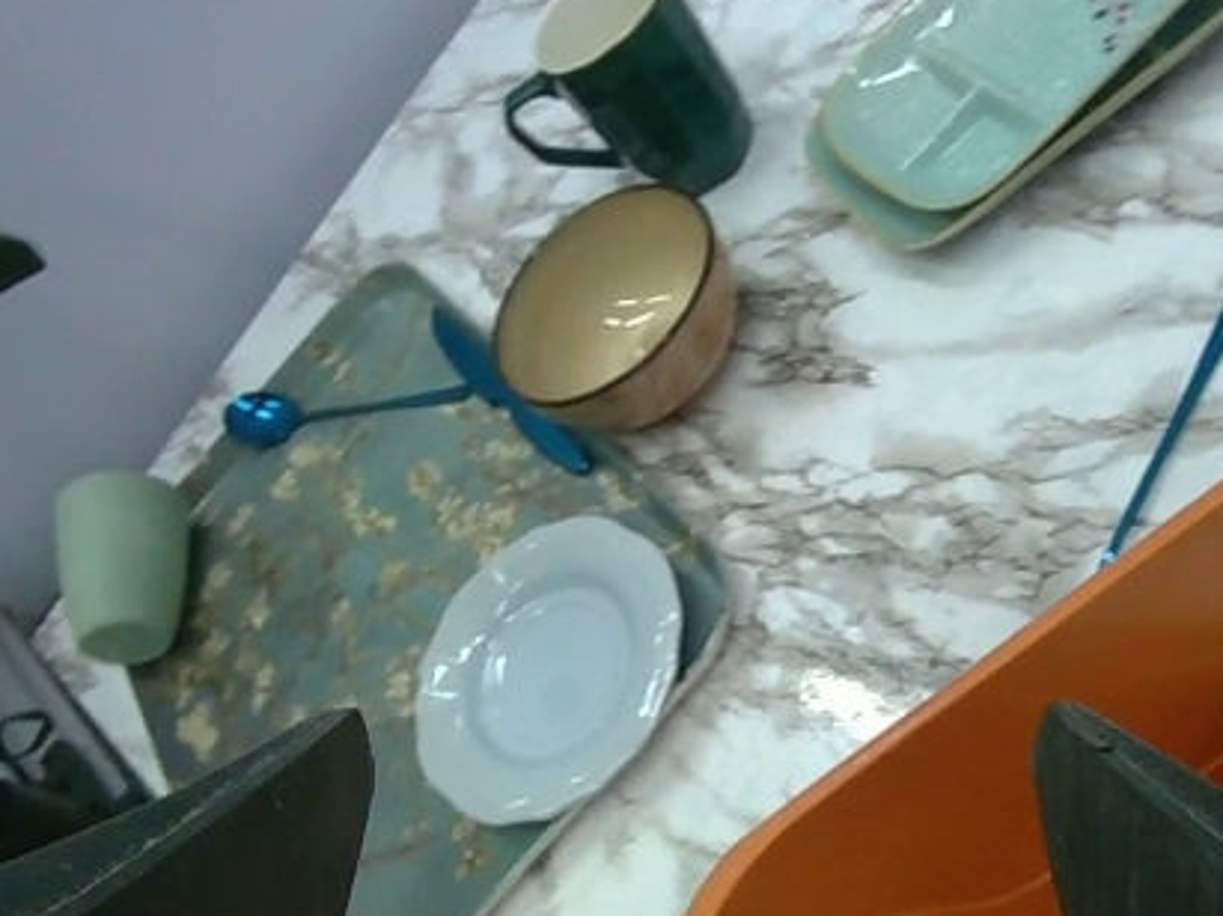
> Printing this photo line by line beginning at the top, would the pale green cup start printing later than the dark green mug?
Yes
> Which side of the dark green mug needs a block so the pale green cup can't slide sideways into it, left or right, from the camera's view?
Left
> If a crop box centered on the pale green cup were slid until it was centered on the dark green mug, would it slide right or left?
Right
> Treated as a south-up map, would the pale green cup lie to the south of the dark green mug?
No
